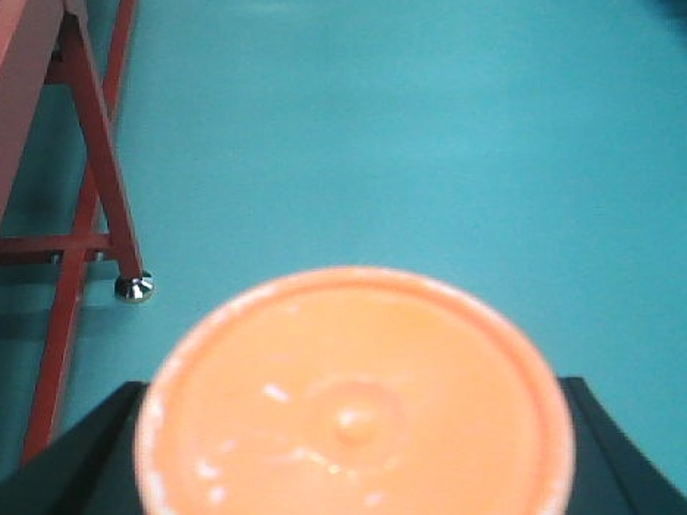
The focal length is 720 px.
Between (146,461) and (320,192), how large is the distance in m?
1.60

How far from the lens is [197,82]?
192.5 centimetres

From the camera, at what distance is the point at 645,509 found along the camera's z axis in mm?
92

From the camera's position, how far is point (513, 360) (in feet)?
0.34

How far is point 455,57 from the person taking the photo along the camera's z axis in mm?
2074

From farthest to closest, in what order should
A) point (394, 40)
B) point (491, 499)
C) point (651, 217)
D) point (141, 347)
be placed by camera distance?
point (394, 40), point (651, 217), point (141, 347), point (491, 499)

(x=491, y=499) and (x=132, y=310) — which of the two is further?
(x=132, y=310)

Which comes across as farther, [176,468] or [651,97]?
[651,97]

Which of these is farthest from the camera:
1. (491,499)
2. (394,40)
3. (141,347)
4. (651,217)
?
(394,40)

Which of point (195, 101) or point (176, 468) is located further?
point (195, 101)

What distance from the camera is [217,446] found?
93mm

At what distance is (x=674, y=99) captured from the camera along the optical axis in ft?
6.55

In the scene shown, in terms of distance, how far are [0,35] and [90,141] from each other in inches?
15.10

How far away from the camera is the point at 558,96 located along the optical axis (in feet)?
6.50

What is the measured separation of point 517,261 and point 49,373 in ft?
3.15

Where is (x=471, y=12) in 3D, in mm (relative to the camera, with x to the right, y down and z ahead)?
(400, -766, 2235)

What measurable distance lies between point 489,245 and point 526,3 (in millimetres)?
1064

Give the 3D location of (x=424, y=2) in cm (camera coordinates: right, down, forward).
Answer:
(25.7, -80.7, 225.9)

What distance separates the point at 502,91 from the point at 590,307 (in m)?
0.73

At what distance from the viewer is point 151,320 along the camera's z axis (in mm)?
1429

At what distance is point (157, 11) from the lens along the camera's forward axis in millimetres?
2144

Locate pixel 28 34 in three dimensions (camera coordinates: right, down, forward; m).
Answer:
(-0.354, -0.251, 0.808)

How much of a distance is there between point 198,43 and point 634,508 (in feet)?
6.90
